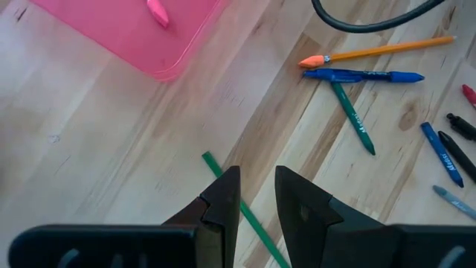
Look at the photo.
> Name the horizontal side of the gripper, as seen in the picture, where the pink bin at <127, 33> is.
Left.
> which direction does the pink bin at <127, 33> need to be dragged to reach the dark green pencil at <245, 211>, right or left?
Right.
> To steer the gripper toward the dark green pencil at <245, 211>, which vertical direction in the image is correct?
Down.
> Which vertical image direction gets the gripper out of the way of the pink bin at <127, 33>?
Down.
